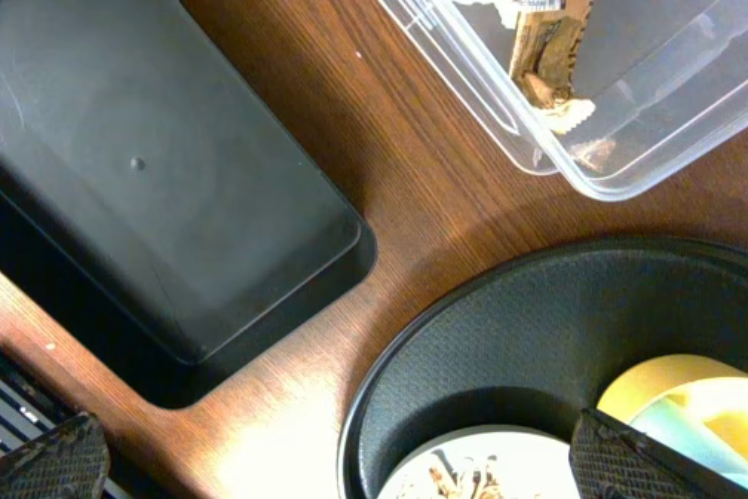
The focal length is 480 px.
Query: How far are the tips of the gripper jaws from the round tray at pixel (511, 355)?
Result: ~0.265 m.
Query: How far are the tips of the gripper jaws from the shallow black tray at pixel (92, 106)?
Result: ~0.275 m.
